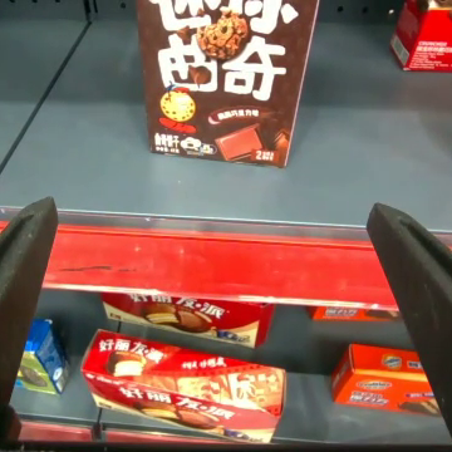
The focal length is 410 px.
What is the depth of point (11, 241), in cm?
10.0
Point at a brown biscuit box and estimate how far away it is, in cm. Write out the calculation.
Location: (222, 45)
Opposite edges: (145, 83), (301, 83)
Span in pixels = 301 - 145 = 156 px
Real span ≈ 9.1 cm
Depth = focal length × real span / span in pixels = 410 × 9.1 / 156 = 23.9 cm
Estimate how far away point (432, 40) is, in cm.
32.1
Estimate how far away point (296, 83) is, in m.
0.223
